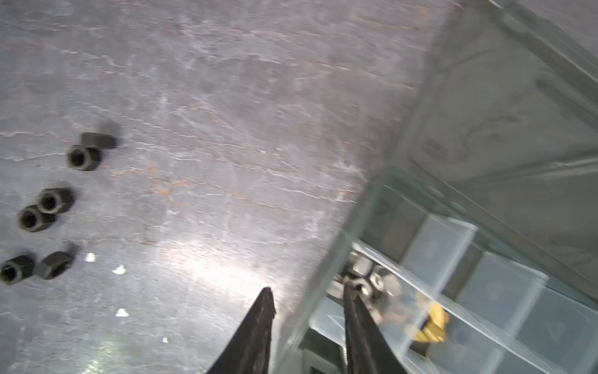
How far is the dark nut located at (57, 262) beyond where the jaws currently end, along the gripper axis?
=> 7.5 cm
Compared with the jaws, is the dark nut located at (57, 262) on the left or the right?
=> left
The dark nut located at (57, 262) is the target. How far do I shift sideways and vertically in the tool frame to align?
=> left 22.6 cm and down 5.7 cm
